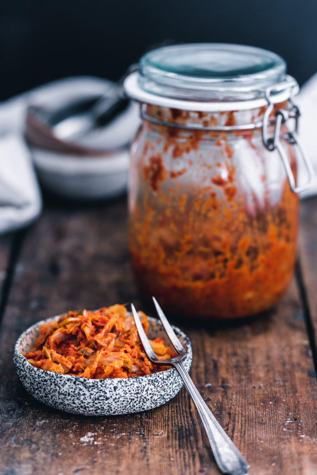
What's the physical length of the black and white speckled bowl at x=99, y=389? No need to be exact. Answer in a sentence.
The estimated length of the black and white speckled bowl at x=99, y=389 is 4 inches.
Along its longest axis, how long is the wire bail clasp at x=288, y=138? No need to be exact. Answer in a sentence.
The estimate for the length of the wire bail clasp at x=288, y=138 is 3 inches.
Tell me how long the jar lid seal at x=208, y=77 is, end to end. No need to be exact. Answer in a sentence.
Measured along its longest side, the jar lid seal at x=208, y=77 is about 4 inches.
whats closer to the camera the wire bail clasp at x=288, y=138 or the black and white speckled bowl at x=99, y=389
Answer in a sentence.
Between the wire bail clasp at x=288, y=138 and the black and white speckled bowl at x=99, y=389, the one more in the foreground is the black and white speckled bowl.
